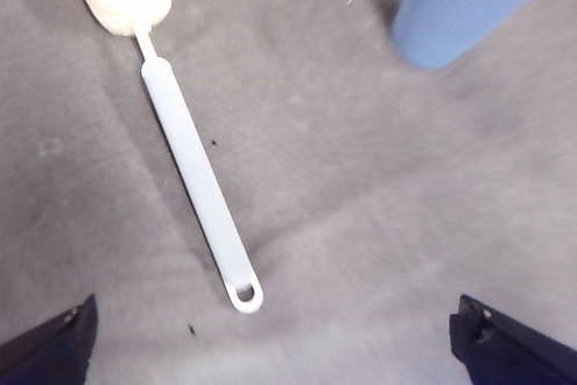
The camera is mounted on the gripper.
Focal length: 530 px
Gripper pointing at the cup brush at pixel [194, 167] with under 3.1 cm of offset from its axis?
Options: No | Yes
No
In the direction the gripper is pointing, how far off is the cup brush at pixel [194, 167]?
Options: 12.3 cm | 20.2 cm
20.2 cm
